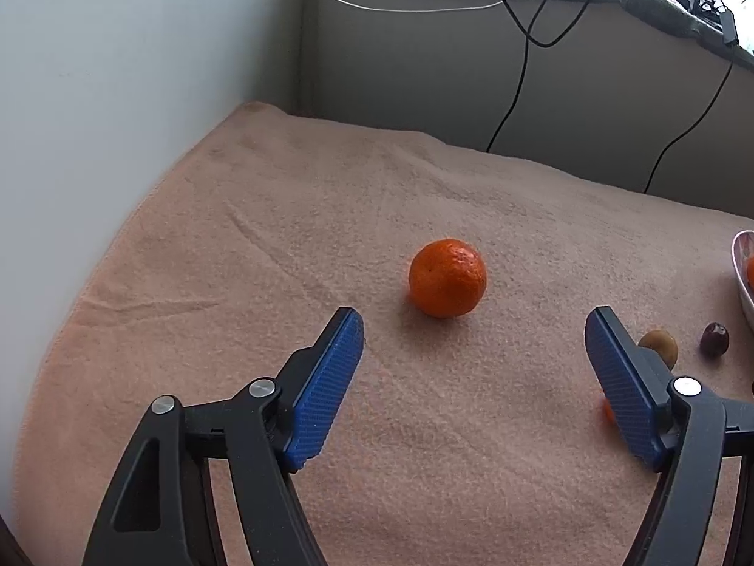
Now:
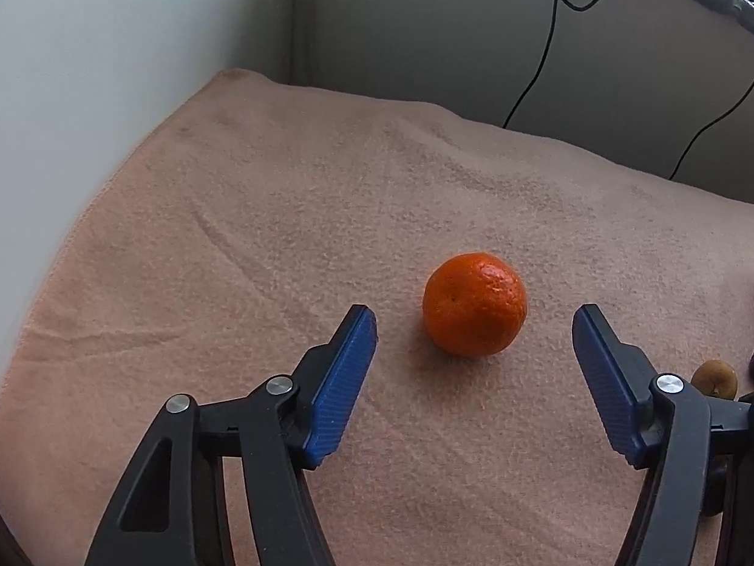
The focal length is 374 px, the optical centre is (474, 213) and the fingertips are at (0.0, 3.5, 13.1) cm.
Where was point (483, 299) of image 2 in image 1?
[451, 268]
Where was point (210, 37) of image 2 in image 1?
[234, 75]
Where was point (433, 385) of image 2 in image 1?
[415, 339]
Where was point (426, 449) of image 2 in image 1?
[409, 383]
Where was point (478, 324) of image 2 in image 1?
[447, 288]
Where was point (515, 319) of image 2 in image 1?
[476, 284]
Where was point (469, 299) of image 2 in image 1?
[441, 269]
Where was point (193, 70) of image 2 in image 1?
[221, 100]
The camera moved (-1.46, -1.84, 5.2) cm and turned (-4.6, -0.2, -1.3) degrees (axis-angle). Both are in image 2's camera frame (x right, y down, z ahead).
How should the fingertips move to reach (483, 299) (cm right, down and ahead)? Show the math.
Match in image 1: (451, 268)
Lens distortion: small
With the camera's turn undone = (451, 268) rotated by (4.6, 0.2, 1.3) degrees = (452, 237)
Shift in y = 237 - 299 = -62 px
Pixels from centre = 237 - 213 = 24 px
Depth = (focal length · move down - pixels from centre · move ahead) / shift = (374 · (-1.84) - 24 · 5.2) / (-62) = (-688.16 - 124.8) / (-62) = -812.96 / (-62) = 13.1 cm
Right of the camera = (x - centre x) · depth / focal length = (483 - 474) · 13.1 / 374 = 0.3 cm
Down from the camera = (y - centre y) · depth / focal length = (299 - 213) · 13.1 / 374 = 3.0 cm
Offset = (right, down, depth) - fingertips = (0.3, 3.0, 13.1) - (0.0, 3.5, 13.1) = (0.3, -0.5, 0.0) cm
Between the fingers? yes
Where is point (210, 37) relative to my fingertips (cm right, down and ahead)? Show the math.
Match in image 1: (234, 75)
Lens distortion: too large to triangulate
Estimated depth ≈ 20.1 cm
Right of the camera ≈ -19.5 cm
Down from the camera ≈ -12.9 cm
Offset = (right, down, depth) - fingertips = (-19.5, -12.9, 20.1) - (0.0, 3.5, 13.1) = (-19.5, -16.4, 7.0) cm
Between the fingers? no
